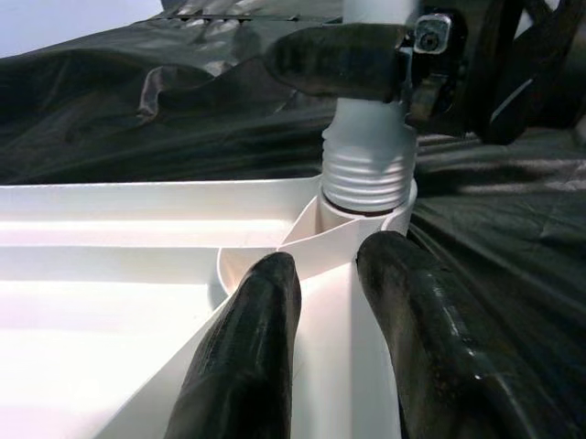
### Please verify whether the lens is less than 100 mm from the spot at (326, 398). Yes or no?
no

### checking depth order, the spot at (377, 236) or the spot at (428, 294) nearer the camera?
the spot at (428, 294)

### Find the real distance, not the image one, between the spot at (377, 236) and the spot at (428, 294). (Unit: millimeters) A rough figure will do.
29 mm

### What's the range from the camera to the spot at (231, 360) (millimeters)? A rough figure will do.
60 mm

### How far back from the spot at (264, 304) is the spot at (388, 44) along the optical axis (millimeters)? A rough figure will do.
64 mm

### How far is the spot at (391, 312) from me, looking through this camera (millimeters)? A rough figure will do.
79 mm

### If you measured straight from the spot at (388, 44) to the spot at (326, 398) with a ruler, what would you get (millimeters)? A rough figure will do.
147 mm

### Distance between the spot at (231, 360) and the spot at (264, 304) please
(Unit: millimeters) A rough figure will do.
14 mm

